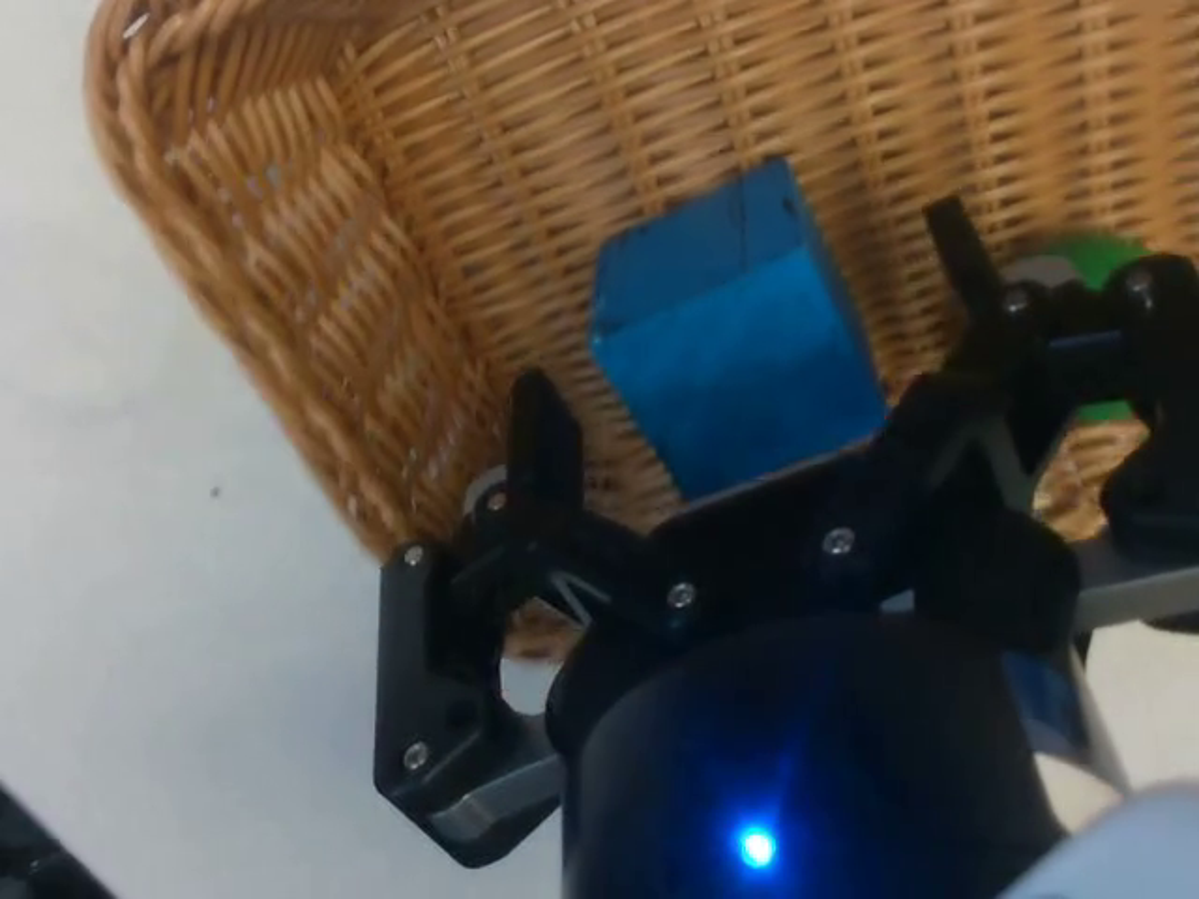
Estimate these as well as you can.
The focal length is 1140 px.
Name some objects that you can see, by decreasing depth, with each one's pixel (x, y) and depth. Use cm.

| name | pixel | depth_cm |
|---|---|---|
| brown wicker basket | [388, 212] | 27.7 |
| green object | [1095, 257] | 25.3 |
| blue box | [725, 324] | 22.9 |

